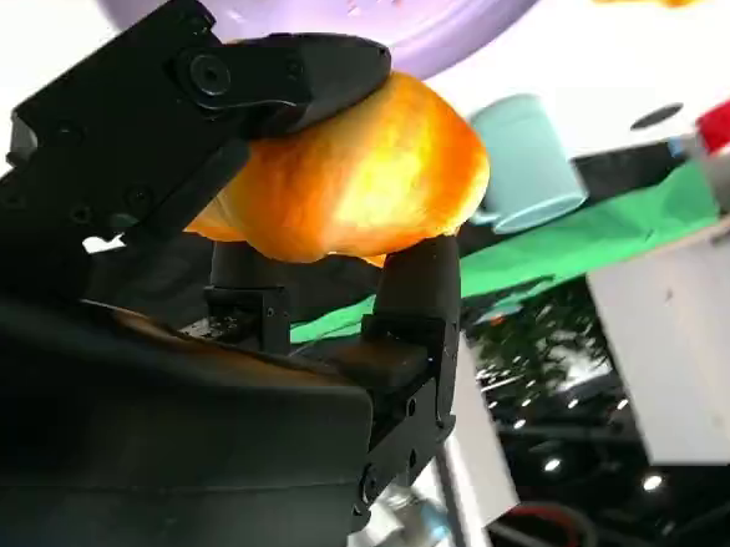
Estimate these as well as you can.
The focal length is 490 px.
(1) Could you estimate how far the plate at (340,5) is from the camera?
Solution: about 0.23 m
(2) Does point (692,271) lie farther from the camera than point (571,312)? Yes or no?
Solution: no
